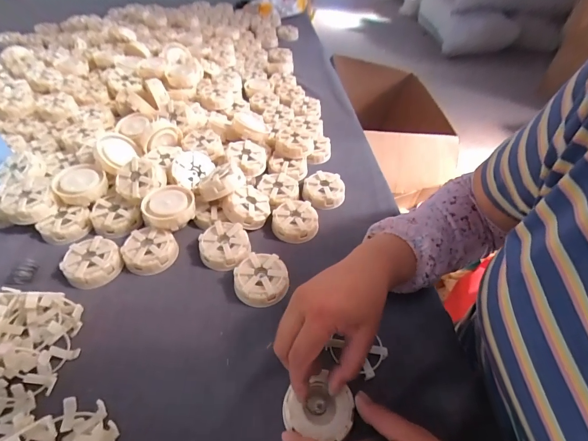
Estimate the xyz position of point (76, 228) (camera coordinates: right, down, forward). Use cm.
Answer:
(-30.1, 1.1, 45.2)

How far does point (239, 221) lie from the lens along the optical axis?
45.1cm

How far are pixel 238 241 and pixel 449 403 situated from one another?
0.976ft

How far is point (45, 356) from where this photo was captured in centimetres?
29.5

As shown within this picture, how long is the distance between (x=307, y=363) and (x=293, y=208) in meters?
0.242

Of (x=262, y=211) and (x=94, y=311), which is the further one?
(x=262, y=211)

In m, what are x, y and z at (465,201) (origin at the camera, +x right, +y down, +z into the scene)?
(0.212, -0.023, 0.402)

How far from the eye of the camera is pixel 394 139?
1.243 meters

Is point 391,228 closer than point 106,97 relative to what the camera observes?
Yes

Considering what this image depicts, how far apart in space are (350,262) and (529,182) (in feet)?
0.616

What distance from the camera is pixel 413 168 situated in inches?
54.83

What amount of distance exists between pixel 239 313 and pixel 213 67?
0.622 metres

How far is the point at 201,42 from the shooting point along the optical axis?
934 mm

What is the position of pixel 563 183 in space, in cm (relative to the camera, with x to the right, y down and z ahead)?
(21.7, -2.9, 26.3)

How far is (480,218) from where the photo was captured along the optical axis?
396 mm

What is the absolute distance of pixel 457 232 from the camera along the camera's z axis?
382 millimetres

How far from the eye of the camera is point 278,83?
0.787 meters

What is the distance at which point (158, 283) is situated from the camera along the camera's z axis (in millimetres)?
415

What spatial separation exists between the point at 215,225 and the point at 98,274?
15.2 centimetres

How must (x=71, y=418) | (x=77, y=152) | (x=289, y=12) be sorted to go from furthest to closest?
(x=289, y=12), (x=77, y=152), (x=71, y=418)

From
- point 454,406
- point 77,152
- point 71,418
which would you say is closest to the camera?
point 71,418

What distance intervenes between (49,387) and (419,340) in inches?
14.71

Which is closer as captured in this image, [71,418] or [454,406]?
[71,418]
